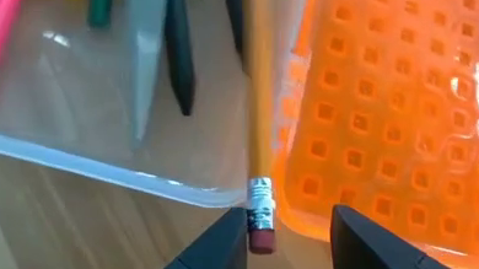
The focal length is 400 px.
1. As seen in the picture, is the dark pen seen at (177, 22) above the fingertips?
Yes.
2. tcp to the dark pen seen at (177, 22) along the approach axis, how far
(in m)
About 0.070 meters.
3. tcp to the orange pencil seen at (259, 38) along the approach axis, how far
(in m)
About 0.066 meters.
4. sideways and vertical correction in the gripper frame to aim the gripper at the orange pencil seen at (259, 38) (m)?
0.007 meters to the left, 0.044 meters up.
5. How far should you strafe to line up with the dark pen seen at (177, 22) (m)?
0.039 meters to the left.
